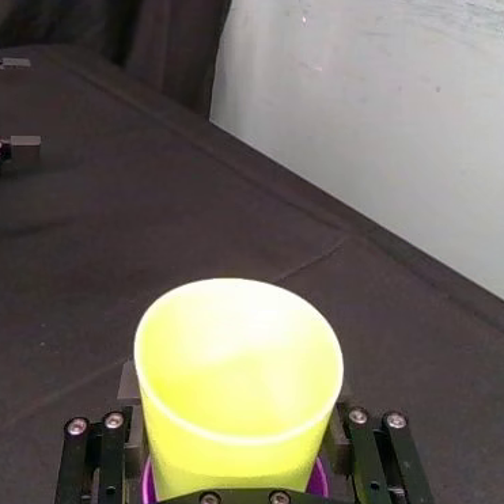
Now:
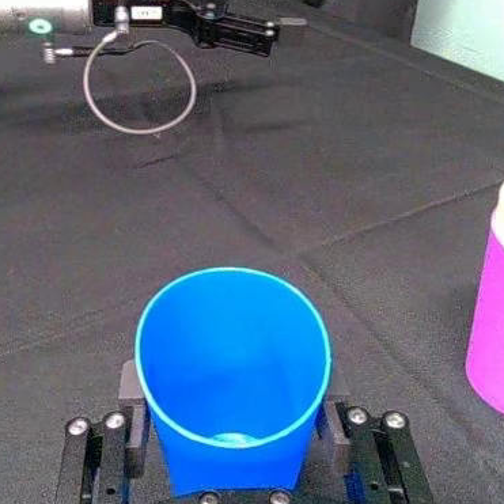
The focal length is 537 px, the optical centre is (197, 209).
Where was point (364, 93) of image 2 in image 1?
[140, 179]
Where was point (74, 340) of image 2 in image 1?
out of view
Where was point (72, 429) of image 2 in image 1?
on the gripper
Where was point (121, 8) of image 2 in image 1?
out of view
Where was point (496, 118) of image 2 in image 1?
[261, 211]
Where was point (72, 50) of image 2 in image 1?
out of view
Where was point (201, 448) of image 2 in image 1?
moved
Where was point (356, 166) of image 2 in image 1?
[111, 282]
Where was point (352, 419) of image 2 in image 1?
on the gripper
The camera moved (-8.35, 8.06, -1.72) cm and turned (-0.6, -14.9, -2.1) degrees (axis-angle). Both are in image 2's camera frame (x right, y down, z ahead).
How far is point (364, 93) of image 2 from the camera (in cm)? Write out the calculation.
Same point in image 1: (140, 179)
Lens distortion: small
Without the rotation = (140, 179) rotated by (0.6, 14.9, 2.1) degrees = (282, 174)
Parallax in x = 282 − 364 = -82 px
Pixels from centre = 282 − 197 = 85 px
Depth = (focal length × move right − pixels from centre × move ahead) ÷ parallax = (537 × (-8.35) − 85 × (-1.72)) ÷ (-82) = (-4483.95 − (-146.2)) ÷ (-82) = -4337.75 ÷ (-82) = 52.9 cm
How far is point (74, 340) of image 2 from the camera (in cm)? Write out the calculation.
Same point in image 1: out of view, so can't triangulate
Estimated depth ≈ 27.0 cm
